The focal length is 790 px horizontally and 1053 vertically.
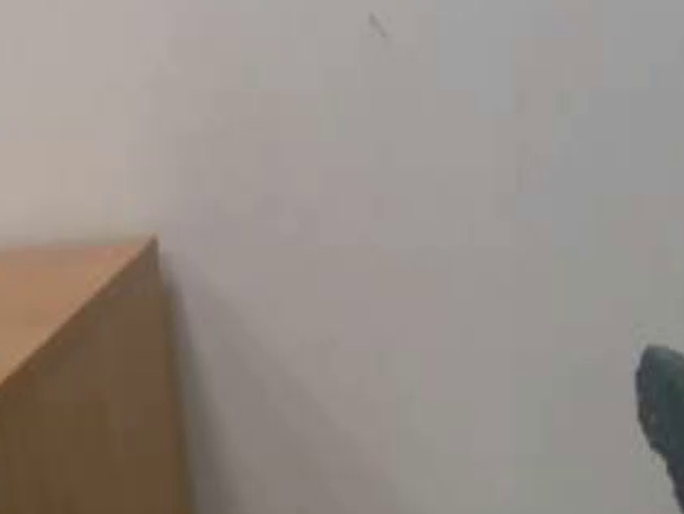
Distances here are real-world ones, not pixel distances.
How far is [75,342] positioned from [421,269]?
0.889ft

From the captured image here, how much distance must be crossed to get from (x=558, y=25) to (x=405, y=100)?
0.356 feet

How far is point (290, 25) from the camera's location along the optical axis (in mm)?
589

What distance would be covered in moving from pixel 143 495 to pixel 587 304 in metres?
0.35

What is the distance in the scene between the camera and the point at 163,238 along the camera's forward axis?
0.63 m

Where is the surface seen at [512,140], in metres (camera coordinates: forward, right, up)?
(0.595, 0.120, 0.061)

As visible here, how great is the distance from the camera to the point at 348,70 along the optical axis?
0.59 m

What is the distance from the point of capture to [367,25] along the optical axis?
1.922 ft

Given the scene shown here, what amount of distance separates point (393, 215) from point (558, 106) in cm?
12.7

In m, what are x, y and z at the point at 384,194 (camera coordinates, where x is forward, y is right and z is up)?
(0.608, 0.029, 0.034)

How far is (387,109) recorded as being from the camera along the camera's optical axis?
597 mm

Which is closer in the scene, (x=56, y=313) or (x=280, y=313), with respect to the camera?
(x=56, y=313)

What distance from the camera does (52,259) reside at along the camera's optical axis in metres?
0.59

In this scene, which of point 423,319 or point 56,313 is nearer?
point 56,313

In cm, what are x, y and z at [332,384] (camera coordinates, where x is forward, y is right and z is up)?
(64.1, -1.0, -7.9)

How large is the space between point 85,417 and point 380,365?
0.25 m

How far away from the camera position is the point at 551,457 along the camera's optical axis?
2.101 feet

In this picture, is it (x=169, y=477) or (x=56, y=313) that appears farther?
(x=169, y=477)

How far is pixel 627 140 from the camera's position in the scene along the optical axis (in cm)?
59.0

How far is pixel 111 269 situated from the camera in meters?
0.55

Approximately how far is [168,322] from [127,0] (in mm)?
189
